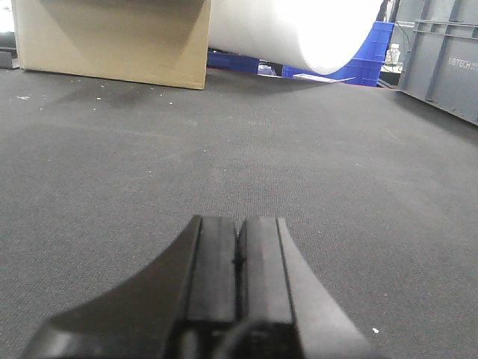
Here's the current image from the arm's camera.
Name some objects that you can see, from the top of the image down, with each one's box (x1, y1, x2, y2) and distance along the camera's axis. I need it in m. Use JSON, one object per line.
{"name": "brown cardboard box", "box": [13, 0, 211, 89], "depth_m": 0.924}
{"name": "white cylindrical roll", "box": [209, 0, 382, 75], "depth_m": 1.064}
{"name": "gray plastic crate", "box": [399, 20, 478, 124], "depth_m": 1.030}
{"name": "blue plastic crate", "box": [354, 22, 394, 61], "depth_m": 1.482}
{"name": "blue plastic crate", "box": [207, 52, 259, 73], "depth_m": 1.313}
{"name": "blue plastic crate", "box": [282, 58, 383, 87], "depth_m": 1.520}

